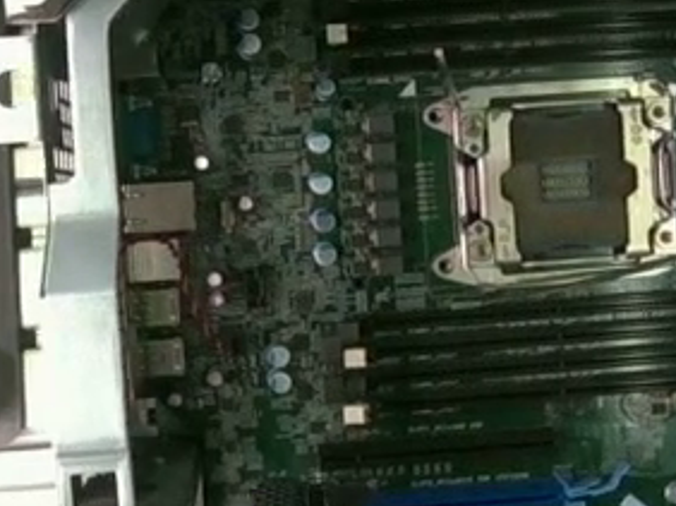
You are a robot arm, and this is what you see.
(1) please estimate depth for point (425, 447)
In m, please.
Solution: 0.358m
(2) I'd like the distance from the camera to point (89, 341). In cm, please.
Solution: 20.0cm
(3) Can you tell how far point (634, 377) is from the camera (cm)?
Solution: 36.6cm
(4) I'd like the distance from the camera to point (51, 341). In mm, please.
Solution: 200mm
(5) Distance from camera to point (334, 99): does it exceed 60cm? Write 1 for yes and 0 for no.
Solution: 0
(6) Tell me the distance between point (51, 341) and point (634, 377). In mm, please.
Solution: 241mm
